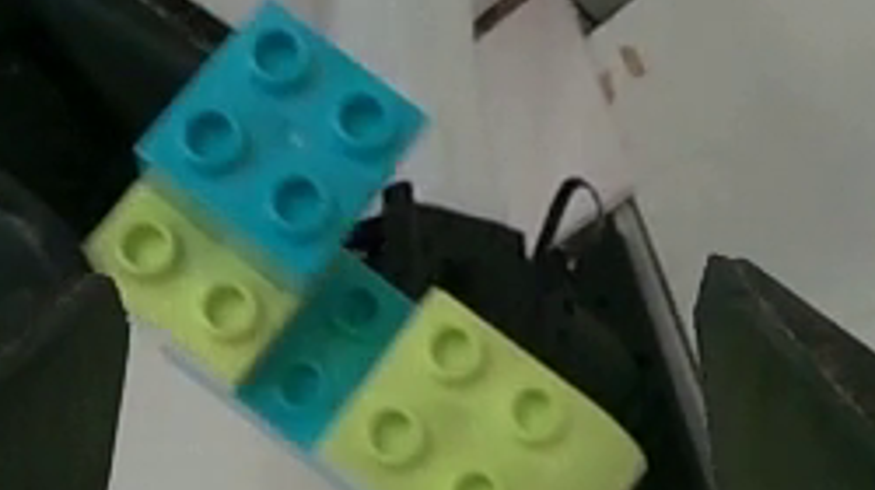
Question: Suppose you tipped the photo onto its side so its top edge faced right. Which of the cyan-blue lego at 285,138 or the yellow-green lego at 463,435 would sit nearer the left edge?
Answer: the yellow-green lego

Question: In a left-right flipped copy of this picture, which side would the yellow-green lego at 463,435 be on relative to the cyan-blue lego at 285,138, right or left?
Answer: left

Question: If you number the objects in this photo along a horizontal line so that the cyan-blue lego at 285,138 gets a smaller number than the yellow-green lego at 463,435, do you start counting from the left or right?
Answer: left

